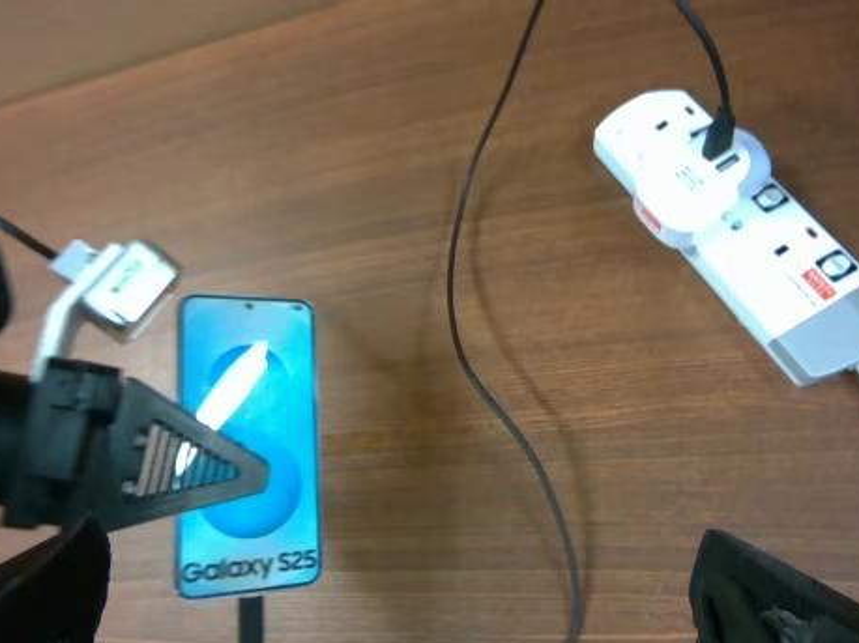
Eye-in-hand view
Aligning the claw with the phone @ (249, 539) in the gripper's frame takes 3 in left and 5 in down.
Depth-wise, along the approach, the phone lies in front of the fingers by 6 in.
